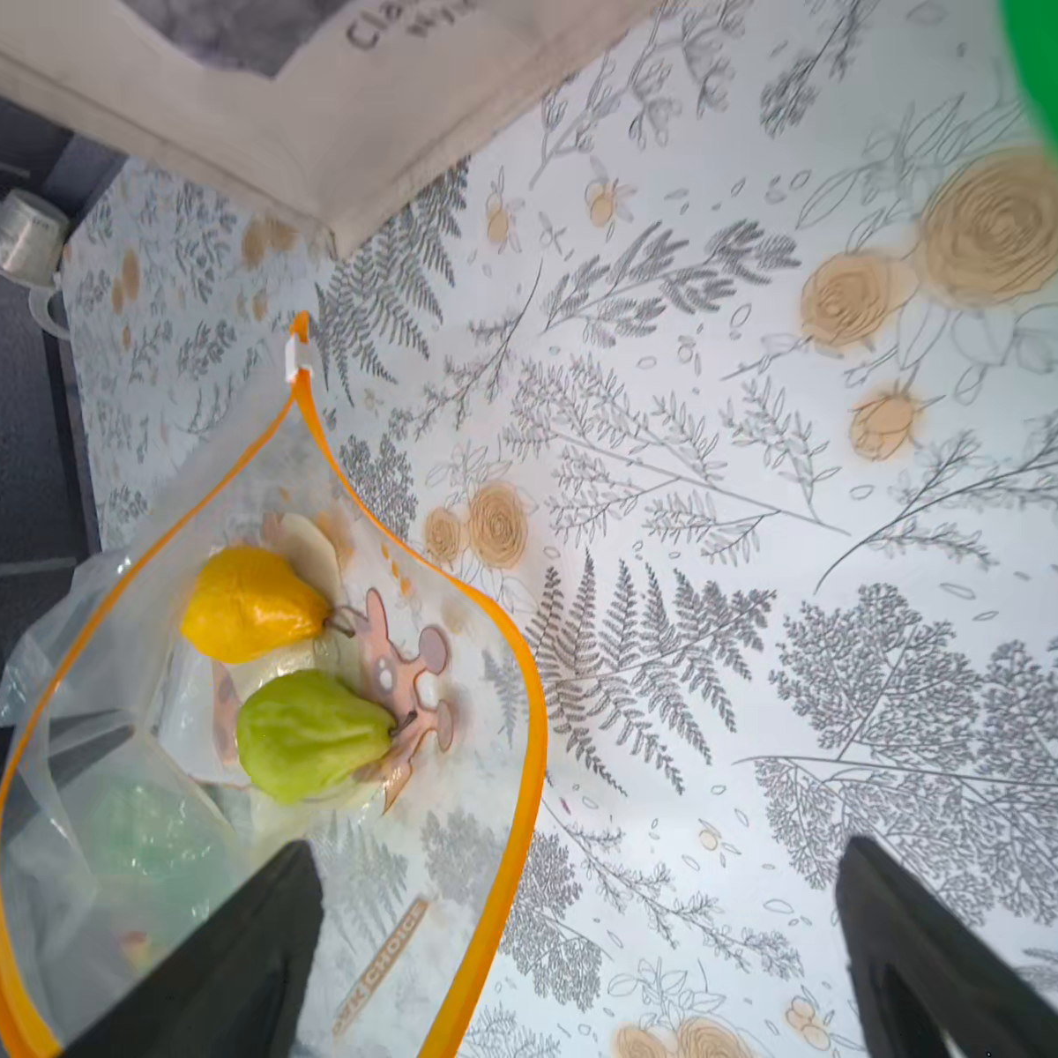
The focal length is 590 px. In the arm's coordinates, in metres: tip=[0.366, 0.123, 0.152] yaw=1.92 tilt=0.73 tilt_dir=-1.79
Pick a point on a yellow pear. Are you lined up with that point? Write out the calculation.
Yellow pear: at (250, 603)
Going straight down, the gripper lands at: (817, 657)
Gap right in the picture ~ -0.310 m
Gap up in the picture ~ -0.017 m (measured parallel to the ground, though from here the point appears above the landing spot)
Picture right, in the arm's axes = (cos(yaw), sin(yaw)) = (cos(1.92), sin(1.92)) = (-0.342, 0.940)
Picture up, in the arm's axes = (-sin(yaw), cos(yaw)) = (-0.940, -0.342)
Move = gap right * picture right + gap up * picture up = -0.310 * (-0.342, 0.940) + (-0.017) * (-0.940, -0.342) = (0.122, -0.286) m
Target = tip + move = (0.366, 0.123) + (0.122, -0.286) = (0.488, -0.163) m
Length of the move = sqrt(0.122**2 + (-0.286)**2) = 0.311 m
Lined up (within 0.02 m)? 0.311 >= 0.02, so no
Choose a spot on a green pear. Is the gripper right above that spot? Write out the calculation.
Green pear: at (309, 732)
Going straight down, the gripper lands at: (817, 657)
Gap right in the picture ~ -0.251 m
Gap up in the picture ~ -0.077 m
Picture right, in the arm's axes = (cos(yaw), sin(yaw)) = (cos(1.92), sin(1.92)) = (-0.342, 0.940)
Picture up, in the arm's axes = (-sin(yaw), cos(yaw)) = (-0.940, -0.342)
Move = gap right * picture right + gap up * picture up = -0.251 * (-0.342, 0.940) + (-0.077) * (-0.940, -0.342) = (0.158, -0.210) m
Target = tip + move = (0.366, 0.123) + (0.158, -0.210) = (0.524, -0.087) m
Length of the move = sqrt(0.158**2 + (-0.210)**2) = 0.263 m
Lined up (within 0.02 m)? 0.263 >= 0.02, so no
